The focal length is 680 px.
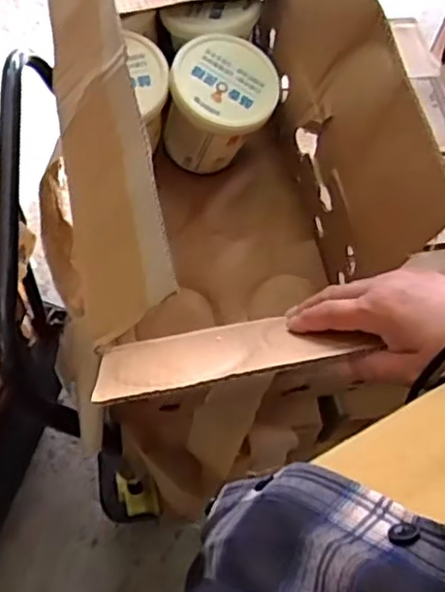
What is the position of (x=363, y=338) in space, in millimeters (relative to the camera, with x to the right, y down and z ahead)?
(97, 29, 476)

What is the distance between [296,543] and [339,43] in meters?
0.512

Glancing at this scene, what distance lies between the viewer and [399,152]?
0.551 metres

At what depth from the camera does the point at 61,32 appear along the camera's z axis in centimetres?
70.4

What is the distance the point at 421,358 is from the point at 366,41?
0.317 m

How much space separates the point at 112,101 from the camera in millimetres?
576

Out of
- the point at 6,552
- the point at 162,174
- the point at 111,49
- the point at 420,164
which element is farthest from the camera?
the point at 6,552

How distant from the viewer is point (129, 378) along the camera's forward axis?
0.492 m

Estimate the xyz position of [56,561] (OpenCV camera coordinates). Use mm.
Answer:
(-325, 518, 1344)

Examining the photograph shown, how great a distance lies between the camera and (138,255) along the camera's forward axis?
0.537 meters

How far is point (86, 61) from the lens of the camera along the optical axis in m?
0.628

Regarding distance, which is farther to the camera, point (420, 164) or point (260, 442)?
point (260, 442)

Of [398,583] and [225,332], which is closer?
[398,583]

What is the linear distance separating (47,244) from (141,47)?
0.252 meters

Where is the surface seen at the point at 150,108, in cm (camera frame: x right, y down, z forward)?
(-7.5, -19.7, 69.5)

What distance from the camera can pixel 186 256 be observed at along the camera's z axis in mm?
767

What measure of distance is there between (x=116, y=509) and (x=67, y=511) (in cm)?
24.7

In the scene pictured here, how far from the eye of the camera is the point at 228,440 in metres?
0.762

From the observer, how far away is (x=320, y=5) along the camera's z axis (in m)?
0.675

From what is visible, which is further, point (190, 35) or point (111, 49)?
point (190, 35)

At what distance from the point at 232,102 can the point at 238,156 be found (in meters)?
0.091

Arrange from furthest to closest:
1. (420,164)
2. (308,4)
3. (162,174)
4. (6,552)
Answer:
(6,552)
(162,174)
(308,4)
(420,164)

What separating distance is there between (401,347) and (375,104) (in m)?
0.239
